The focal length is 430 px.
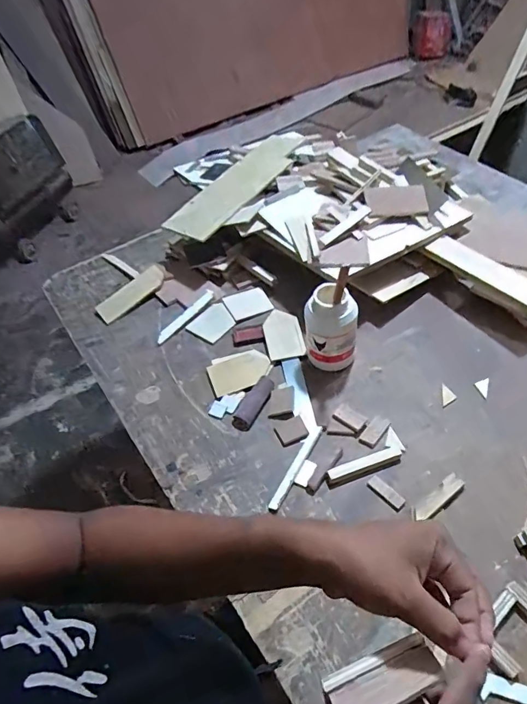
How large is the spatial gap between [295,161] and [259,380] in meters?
0.638

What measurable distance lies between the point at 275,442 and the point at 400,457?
22.2 cm

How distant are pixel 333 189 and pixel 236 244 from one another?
0.252 meters

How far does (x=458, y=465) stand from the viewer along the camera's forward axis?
2.225ft

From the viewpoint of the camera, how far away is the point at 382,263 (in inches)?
35.72

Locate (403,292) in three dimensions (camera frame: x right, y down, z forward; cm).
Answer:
(30.3, -12.4, 92.5)

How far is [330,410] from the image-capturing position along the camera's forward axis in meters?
0.788

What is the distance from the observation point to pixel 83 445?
1800 millimetres

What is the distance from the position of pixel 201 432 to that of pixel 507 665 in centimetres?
58.8

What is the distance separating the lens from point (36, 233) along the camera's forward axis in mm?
2519

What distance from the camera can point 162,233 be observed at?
1183 mm

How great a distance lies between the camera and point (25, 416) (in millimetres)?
1858

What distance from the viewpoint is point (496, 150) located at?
1.784 metres

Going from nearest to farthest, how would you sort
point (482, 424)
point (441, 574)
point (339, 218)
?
point (441, 574), point (482, 424), point (339, 218)

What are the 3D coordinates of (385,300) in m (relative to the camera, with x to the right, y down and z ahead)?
(0.262, -0.106, 0.918)

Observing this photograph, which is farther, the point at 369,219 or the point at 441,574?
the point at 369,219

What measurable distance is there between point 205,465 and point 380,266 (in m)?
0.533

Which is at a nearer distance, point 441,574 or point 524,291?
point 441,574

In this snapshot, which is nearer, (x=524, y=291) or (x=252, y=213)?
(x=524, y=291)

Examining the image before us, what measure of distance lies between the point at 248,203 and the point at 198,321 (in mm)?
301

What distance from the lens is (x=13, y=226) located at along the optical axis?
8.031ft

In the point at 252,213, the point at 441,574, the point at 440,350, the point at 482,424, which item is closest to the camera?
the point at 441,574

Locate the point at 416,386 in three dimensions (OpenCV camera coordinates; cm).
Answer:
(29.3, 6.7, 80.0)
